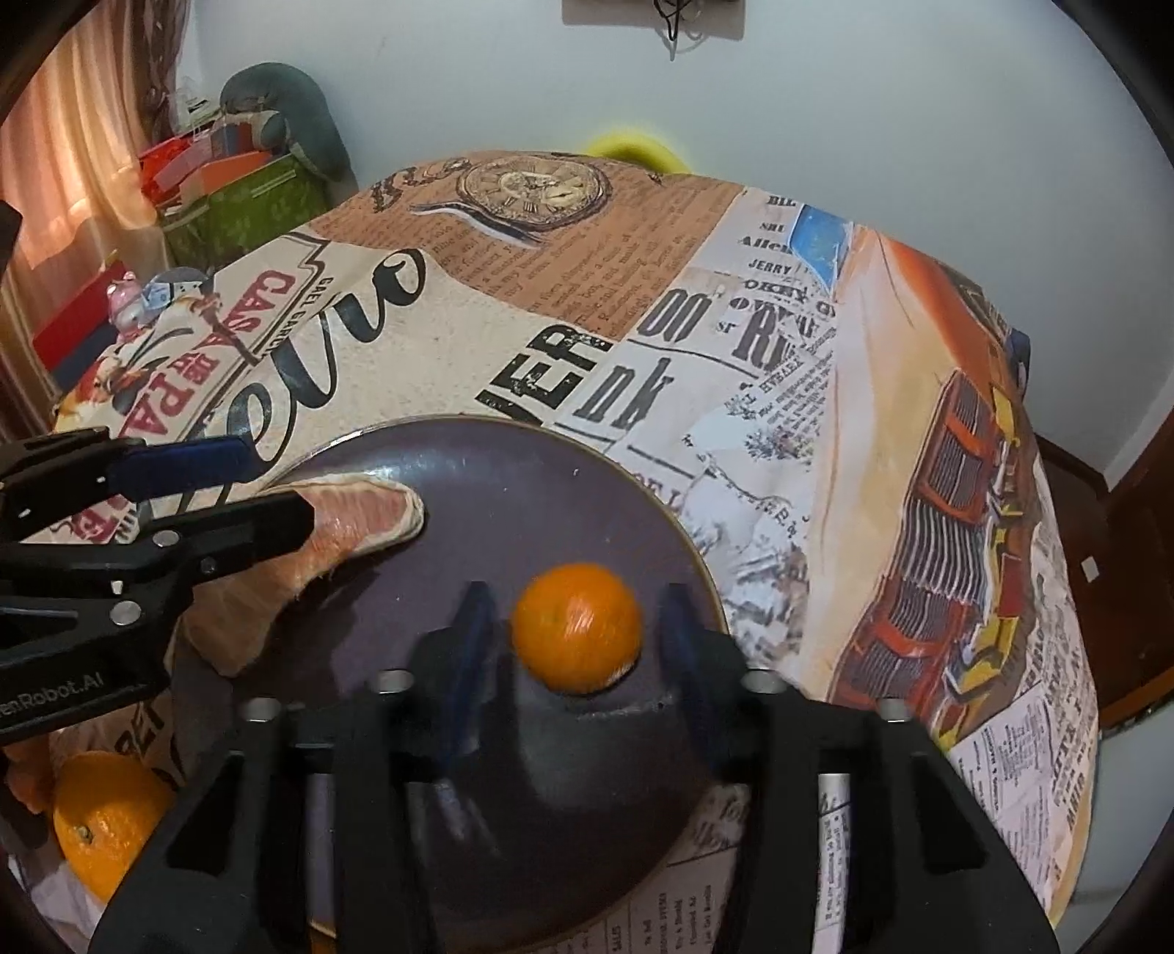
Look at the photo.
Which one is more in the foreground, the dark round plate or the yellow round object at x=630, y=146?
The dark round plate
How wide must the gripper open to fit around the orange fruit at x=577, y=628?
3.6 centimeters
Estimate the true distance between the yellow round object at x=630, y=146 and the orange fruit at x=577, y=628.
111.3 centimeters
